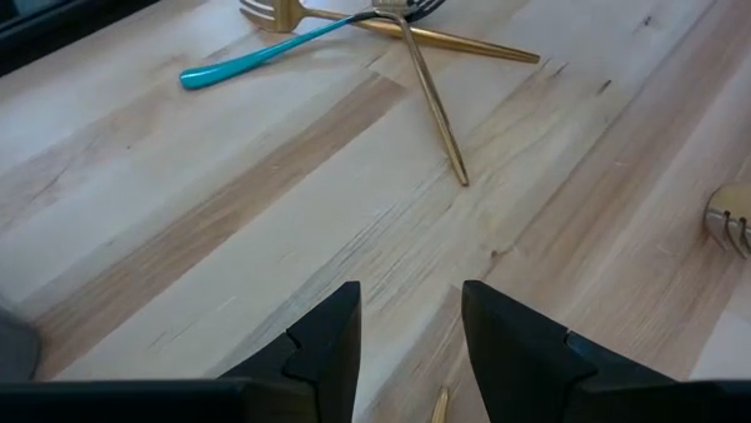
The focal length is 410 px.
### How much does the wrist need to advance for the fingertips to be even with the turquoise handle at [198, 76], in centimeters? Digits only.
17.3

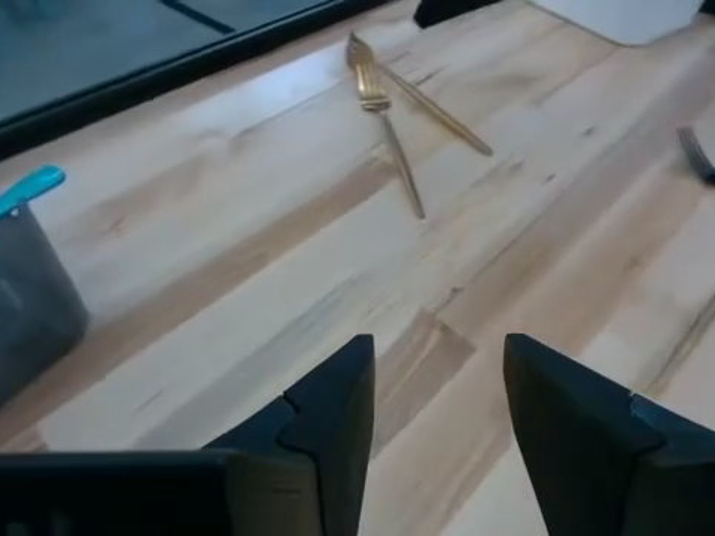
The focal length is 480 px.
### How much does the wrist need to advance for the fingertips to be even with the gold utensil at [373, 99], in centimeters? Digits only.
36.2

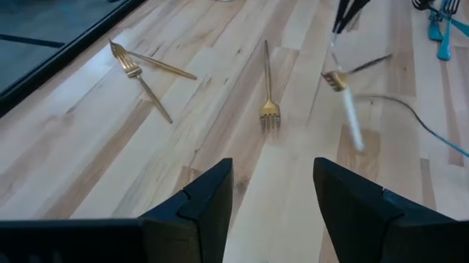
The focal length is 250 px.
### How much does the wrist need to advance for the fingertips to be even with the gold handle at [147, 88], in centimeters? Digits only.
29.8

